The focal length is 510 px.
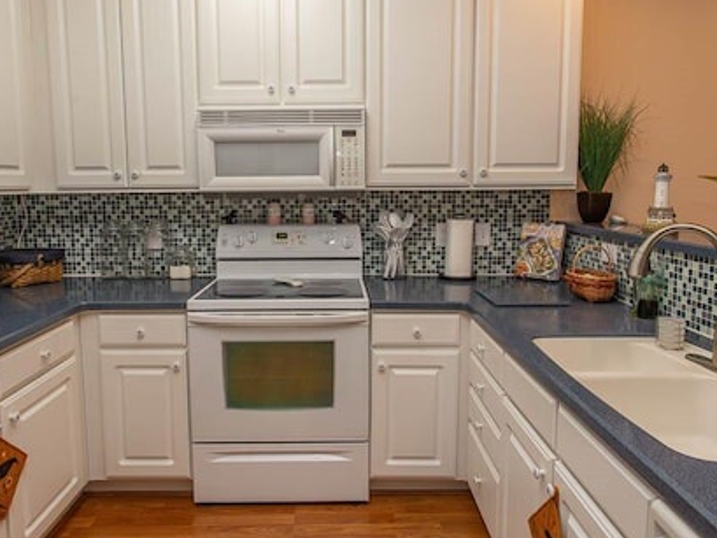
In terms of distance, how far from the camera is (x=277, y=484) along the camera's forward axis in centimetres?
218

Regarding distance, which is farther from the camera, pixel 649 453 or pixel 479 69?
pixel 479 69

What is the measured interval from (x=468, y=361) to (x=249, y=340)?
903 millimetres

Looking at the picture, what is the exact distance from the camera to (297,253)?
98.0 inches

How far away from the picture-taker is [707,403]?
1317 mm

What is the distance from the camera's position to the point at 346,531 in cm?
206

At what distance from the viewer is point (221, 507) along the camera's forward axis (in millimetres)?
2200

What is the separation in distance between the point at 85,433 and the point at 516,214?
2207mm

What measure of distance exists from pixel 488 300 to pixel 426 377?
1.34ft

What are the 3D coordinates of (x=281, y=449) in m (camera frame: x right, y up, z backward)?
(-0.32, -0.75, -2.17)

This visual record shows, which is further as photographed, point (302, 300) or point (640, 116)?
point (640, 116)

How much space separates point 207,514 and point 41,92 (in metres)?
1.94

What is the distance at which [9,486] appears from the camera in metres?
1.63

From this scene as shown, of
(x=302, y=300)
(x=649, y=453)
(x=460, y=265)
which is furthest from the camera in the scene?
(x=460, y=265)

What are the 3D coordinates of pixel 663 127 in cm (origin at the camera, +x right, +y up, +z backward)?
(151, 71, -256)

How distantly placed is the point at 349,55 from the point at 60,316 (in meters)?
1.57

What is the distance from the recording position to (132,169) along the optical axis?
2250mm

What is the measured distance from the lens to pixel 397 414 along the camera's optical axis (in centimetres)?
220

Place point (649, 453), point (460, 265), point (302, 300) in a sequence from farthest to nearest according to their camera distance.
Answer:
point (460, 265) > point (302, 300) > point (649, 453)

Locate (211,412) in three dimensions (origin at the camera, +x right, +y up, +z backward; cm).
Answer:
(-61, -59, -214)

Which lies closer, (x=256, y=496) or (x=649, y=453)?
(x=649, y=453)

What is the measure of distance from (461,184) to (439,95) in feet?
1.34

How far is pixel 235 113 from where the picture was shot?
218 cm
